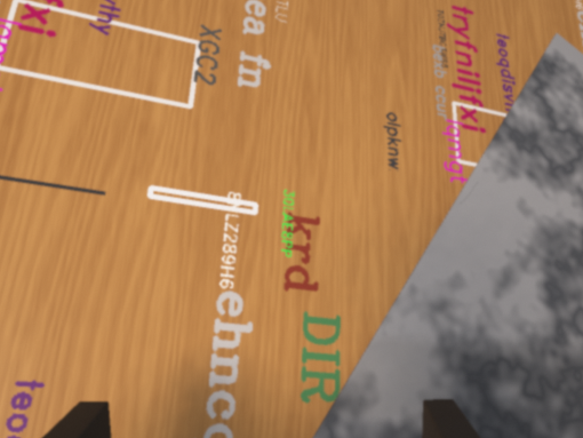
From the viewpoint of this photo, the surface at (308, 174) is 217 millimeters away.
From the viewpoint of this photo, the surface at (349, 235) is 212 millimeters away.
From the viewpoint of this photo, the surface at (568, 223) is 246 millimeters away.
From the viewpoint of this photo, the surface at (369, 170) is 226 millimeters away.
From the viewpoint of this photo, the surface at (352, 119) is 234 millimeters away.
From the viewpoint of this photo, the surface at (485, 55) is 274 millimeters away.
